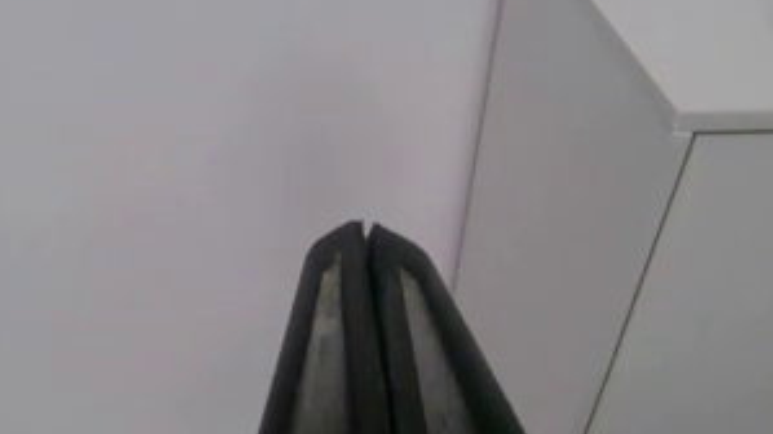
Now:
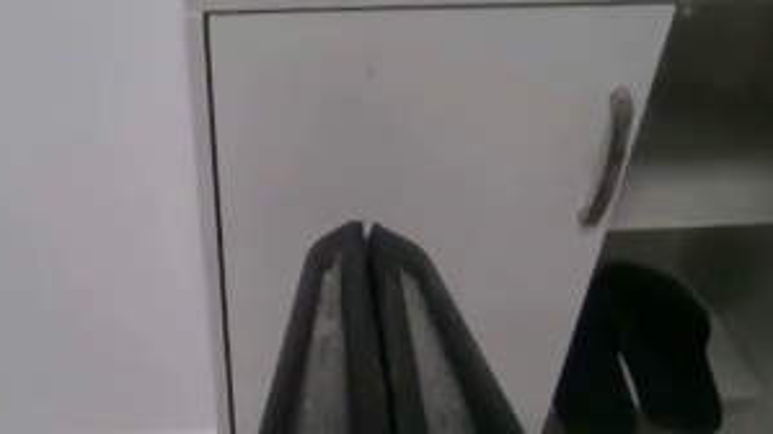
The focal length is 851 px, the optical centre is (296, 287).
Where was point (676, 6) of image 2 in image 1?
out of view
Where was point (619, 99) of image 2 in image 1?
out of view
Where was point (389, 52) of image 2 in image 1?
out of view
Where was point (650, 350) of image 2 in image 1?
out of view
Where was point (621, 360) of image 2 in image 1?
out of view
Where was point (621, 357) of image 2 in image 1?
out of view
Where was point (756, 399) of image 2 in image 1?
out of view
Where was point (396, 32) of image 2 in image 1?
out of view
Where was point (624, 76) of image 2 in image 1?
out of view
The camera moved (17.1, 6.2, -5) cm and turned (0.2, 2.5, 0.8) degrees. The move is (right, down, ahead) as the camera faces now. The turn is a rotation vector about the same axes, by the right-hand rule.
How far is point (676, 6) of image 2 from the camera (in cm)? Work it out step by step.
In image 1: out of view, so can't triangulate
Depth ≈ 39.1 cm
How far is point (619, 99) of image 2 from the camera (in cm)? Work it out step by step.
In image 1: out of view, so can't triangulate
Depth ≈ 41.5 cm
